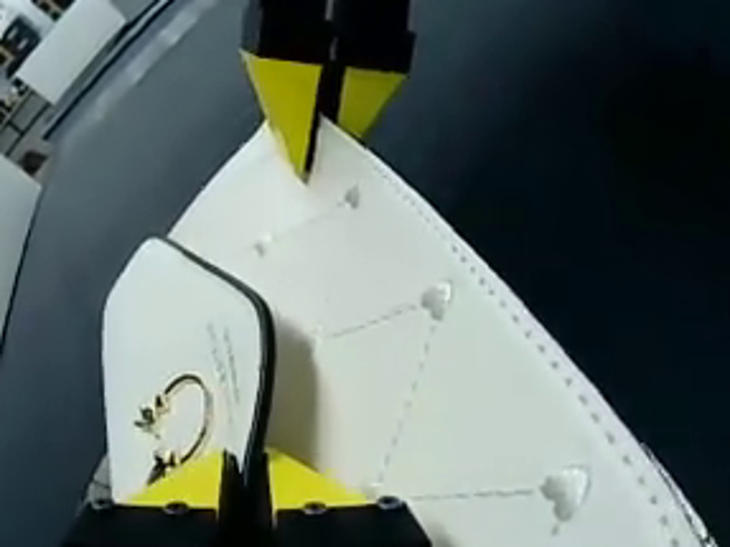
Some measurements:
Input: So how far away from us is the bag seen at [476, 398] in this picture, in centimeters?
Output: approx. 10 centimeters
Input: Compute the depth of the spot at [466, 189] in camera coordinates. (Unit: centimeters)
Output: approx. 21 centimeters
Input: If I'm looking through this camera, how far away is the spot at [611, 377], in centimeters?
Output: approx. 14 centimeters
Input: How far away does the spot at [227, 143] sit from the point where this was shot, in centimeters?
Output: approx. 37 centimeters
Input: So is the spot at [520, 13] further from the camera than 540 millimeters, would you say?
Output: nope
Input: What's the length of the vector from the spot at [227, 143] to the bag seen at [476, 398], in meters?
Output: approx. 0.31 meters
